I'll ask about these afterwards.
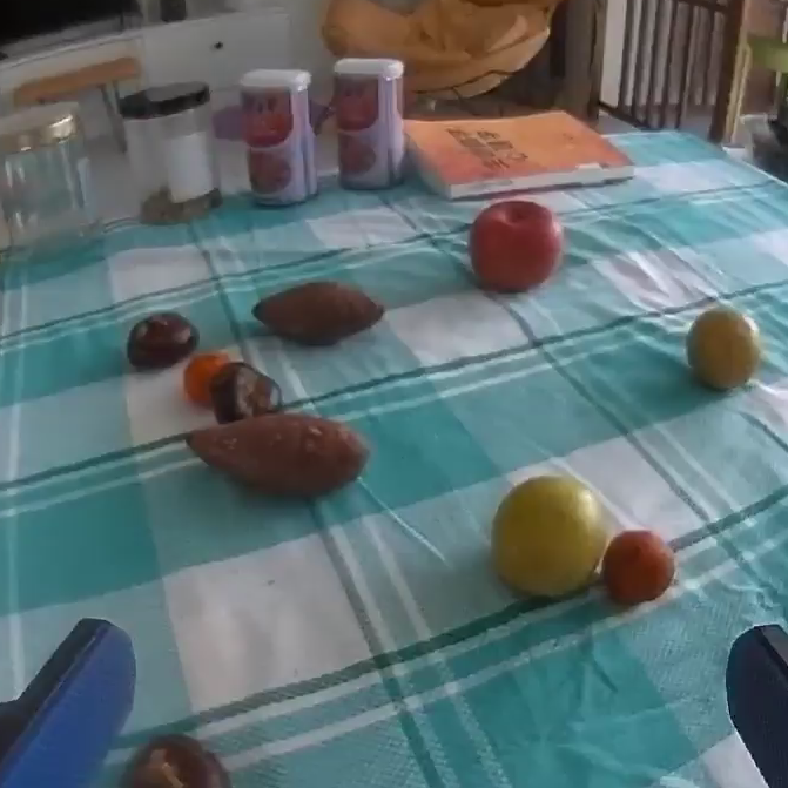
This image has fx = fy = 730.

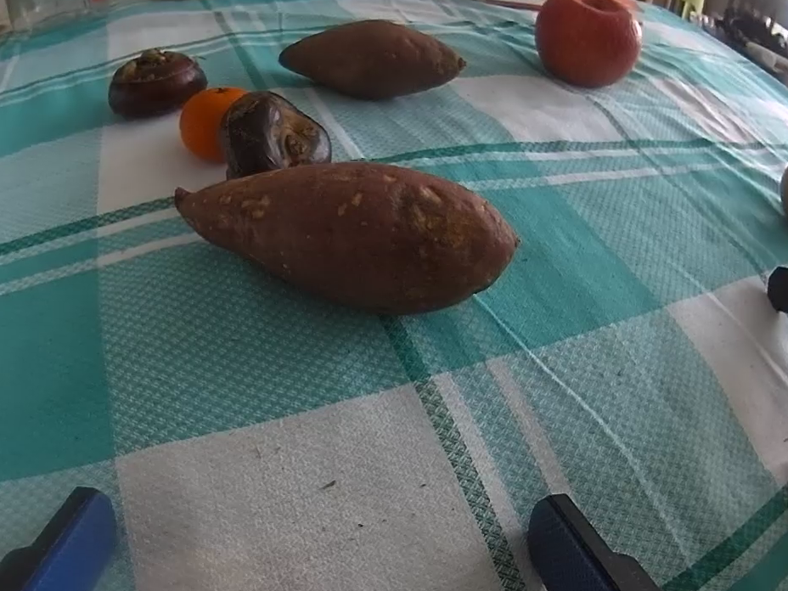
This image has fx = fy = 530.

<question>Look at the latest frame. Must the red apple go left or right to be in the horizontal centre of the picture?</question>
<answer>Left.</answer>
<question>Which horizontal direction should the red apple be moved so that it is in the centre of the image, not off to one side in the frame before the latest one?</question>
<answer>Left.</answer>
